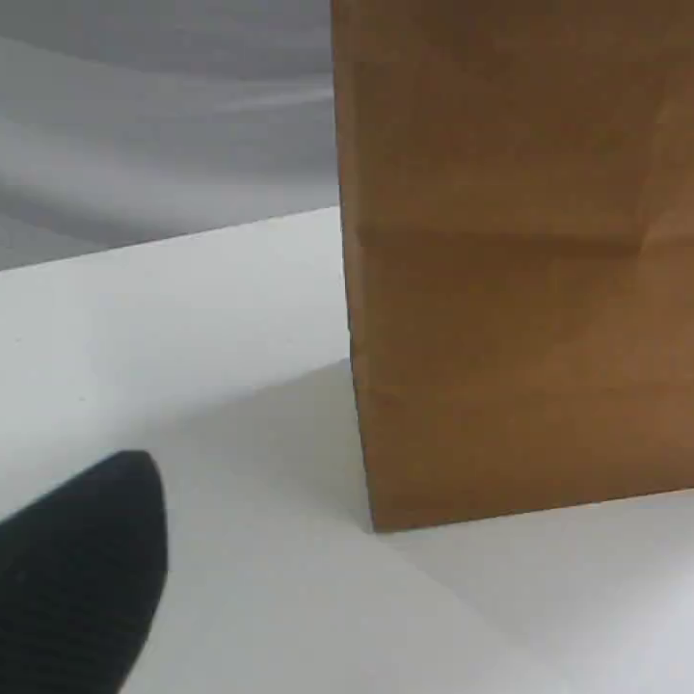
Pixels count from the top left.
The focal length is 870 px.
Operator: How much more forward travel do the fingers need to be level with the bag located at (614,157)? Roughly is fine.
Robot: 18 centimetres
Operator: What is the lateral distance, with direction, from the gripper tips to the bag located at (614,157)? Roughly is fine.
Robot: right by 5 centimetres
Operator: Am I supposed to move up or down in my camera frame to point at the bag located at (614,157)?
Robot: up
